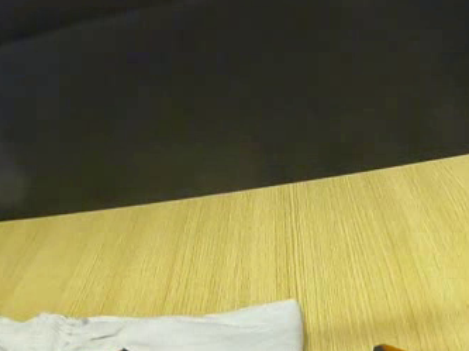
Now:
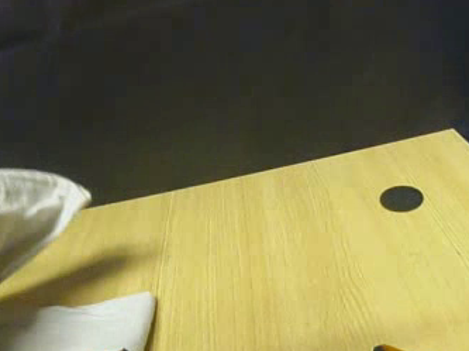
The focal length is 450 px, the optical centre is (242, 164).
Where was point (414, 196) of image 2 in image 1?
out of view
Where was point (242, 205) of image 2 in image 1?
[379, 203]
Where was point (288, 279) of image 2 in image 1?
[445, 286]
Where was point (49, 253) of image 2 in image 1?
[155, 244]
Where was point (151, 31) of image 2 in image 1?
[311, 6]
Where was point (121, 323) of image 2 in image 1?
[270, 334]
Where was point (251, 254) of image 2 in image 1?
[400, 257]
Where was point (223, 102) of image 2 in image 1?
[373, 91]
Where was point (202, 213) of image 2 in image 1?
[334, 210]
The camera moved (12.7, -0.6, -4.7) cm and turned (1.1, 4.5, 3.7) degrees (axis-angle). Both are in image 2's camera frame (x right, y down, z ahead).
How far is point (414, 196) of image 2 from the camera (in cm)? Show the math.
In image 1: out of view, so can't triangulate
Estimated depth ≈ 51.0 cm
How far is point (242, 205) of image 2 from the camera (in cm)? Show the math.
In image 1: (379, 203)
Lens distortion: too large to triangulate
Estimated depth ≈ 58.5 cm
